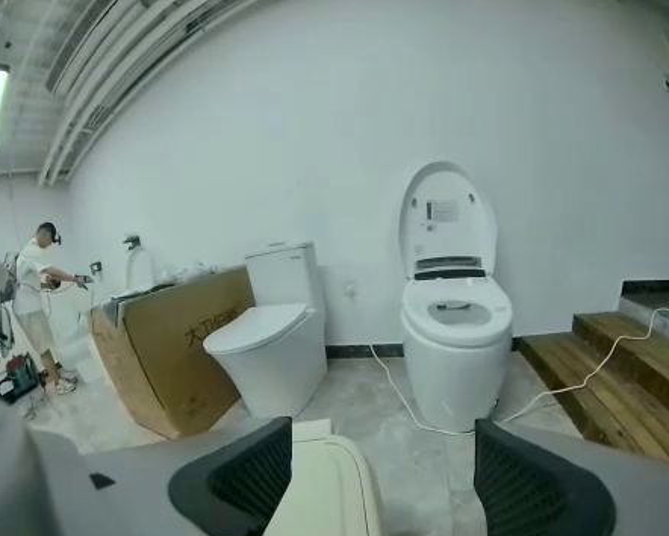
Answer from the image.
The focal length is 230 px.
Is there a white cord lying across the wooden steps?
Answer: Yes, there is.
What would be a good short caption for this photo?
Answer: White toilets lined up along a plain wall
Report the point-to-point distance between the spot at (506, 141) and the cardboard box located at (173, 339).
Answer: 169.7 cm.
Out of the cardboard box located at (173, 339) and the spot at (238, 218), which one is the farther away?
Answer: The spot at (238, 218).
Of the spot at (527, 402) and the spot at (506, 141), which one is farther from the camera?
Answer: The spot at (506, 141).
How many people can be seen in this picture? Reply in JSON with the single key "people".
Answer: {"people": 1}
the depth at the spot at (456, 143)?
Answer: 94.9 cm.
